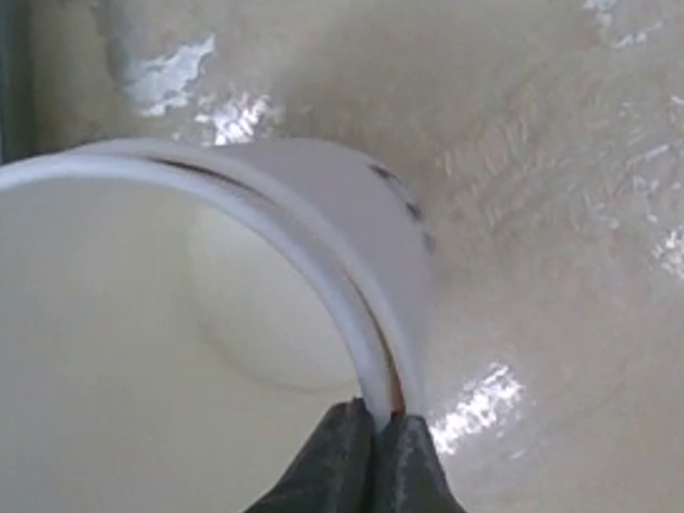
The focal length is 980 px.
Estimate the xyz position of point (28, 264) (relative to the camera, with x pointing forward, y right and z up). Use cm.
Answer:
(17.6, -5.4, -0.1)

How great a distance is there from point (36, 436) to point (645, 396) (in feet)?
0.66

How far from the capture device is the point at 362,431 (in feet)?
0.41

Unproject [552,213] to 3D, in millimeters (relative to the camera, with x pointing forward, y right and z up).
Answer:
(301, 66, 13)

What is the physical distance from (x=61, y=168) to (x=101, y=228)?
0.161 feet

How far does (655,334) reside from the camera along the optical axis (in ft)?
1.01

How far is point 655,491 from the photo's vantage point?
1.050 feet

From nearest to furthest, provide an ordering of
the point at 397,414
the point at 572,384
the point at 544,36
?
the point at 397,414 → the point at 544,36 → the point at 572,384

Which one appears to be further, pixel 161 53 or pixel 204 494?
pixel 161 53

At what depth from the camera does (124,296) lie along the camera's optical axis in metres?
0.21

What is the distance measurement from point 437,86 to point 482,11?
0.085 ft

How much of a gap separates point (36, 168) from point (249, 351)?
0.10m

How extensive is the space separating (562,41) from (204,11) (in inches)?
4.25

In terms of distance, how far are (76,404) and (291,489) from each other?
0.10 meters

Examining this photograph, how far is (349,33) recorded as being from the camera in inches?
11.63

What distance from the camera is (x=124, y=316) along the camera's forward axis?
0.687 ft

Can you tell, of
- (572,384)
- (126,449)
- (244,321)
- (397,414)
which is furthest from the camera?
(572,384)

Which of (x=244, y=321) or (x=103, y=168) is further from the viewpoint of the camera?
(x=244, y=321)

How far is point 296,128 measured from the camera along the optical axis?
304mm

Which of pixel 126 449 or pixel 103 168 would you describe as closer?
pixel 103 168

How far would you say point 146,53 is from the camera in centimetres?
30.4

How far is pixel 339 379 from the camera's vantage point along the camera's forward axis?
0.23 meters

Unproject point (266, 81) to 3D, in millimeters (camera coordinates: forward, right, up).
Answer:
(302, -22, 53)
